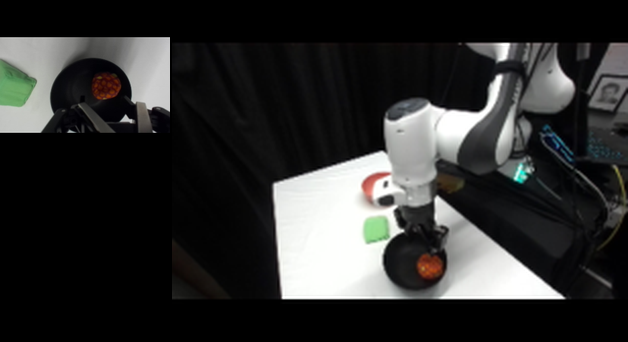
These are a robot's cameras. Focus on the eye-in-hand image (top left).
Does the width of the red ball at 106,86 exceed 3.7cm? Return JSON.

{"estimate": true}

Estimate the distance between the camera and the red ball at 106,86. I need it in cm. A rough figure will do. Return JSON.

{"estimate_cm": 19}

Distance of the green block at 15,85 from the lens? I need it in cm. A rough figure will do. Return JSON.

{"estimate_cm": 20}

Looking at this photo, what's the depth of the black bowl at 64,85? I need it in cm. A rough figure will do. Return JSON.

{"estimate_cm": 22}

